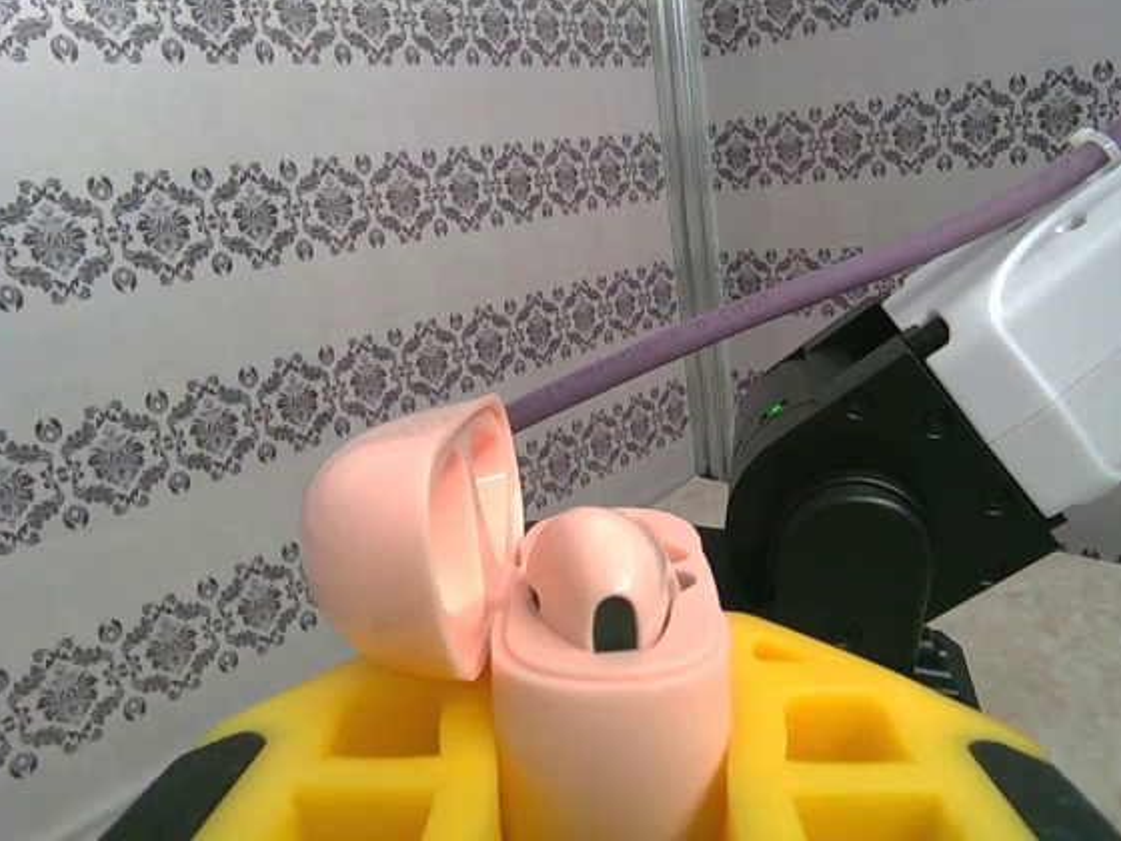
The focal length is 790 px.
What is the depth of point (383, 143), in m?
0.605
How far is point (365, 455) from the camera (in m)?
0.070
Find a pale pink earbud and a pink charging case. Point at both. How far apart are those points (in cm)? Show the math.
Pale pink earbud: pixel (597, 579), depth ≈ 6.5 cm
Pink charging case: pixel (425, 569), depth ≈ 6.4 cm
Difference in the image plane ≈ 1.4 cm
Depth difference = 6.5 - 6.4 = 0.1 cm
Straight-line distance = √(difference in the image plane² + depth difference²) = √(1.4² + 0.1²) = 1.4 cm
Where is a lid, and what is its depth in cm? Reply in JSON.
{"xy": [415, 511], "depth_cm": 6.5}
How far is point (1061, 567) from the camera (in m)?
0.604
